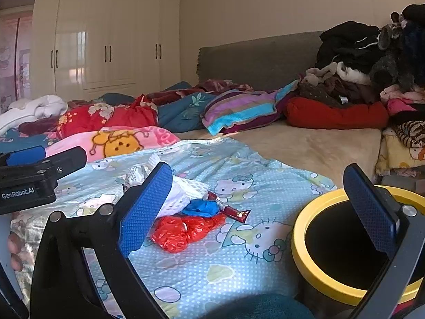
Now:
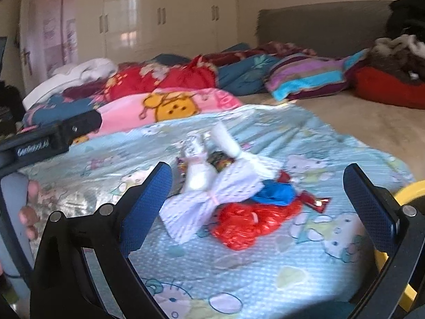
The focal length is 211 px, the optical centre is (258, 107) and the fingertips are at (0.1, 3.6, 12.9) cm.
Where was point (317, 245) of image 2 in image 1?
[240, 248]
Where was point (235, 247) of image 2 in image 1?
[171, 250]
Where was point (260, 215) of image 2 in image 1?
[189, 224]
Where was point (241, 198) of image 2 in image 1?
[173, 212]
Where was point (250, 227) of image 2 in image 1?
[181, 232]
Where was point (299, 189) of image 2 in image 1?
[224, 205]
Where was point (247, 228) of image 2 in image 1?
[178, 233]
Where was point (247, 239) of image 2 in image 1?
[178, 242]
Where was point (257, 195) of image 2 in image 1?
[185, 208]
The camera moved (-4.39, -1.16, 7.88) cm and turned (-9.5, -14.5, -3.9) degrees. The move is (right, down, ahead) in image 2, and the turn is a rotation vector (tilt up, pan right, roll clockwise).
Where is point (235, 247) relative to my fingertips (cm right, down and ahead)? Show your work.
Same point in image 1: (171, 250)
Lens distortion: too large to triangulate
Estimated depth: about 20.8 cm
Right of the camera: about -2.7 cm
Down from the camera: about 16.6 cm
From the fingertips = (right, down, depth) - fingertips = (-2.7, 16.6, 20.8) - (0.1, 3.6, 12.9) = (-2.8, 13.0, 7.9) cm
Is that point where the fingertips would close? no
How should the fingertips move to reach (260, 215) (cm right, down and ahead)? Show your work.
Same point in image 1: (189, 224)
Lens distortion: too large to triangulate
Estimated depth: about 24.6 cm
Right of the camera: about 0.3 cm
Down from the camera: about 13.9 cm
From the fingertips = (right, down, depth) - fingertips = (0.3, 13.9, 24.6) - (0.1, 3.6, 12.9) = (0.2, 10.3, 11.7) cm
Is that point where the fingertips would close? no
